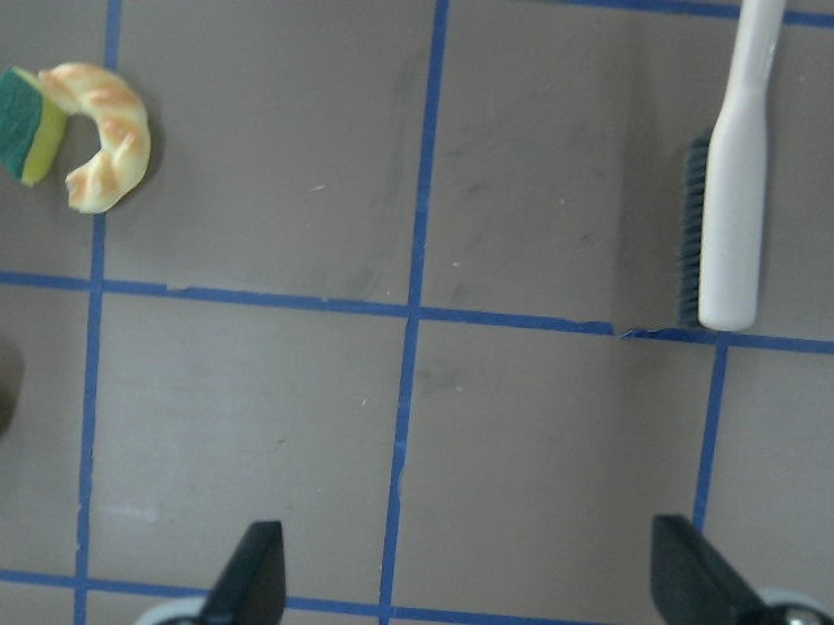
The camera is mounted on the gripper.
[request] Pushing the tan croissant leftward: does that bring it nearer the image centre?
[reply] no
[request] Which way should the tan croissant be pushed to move it toward the nearest side edge of the photo, left or right?
[reply] left
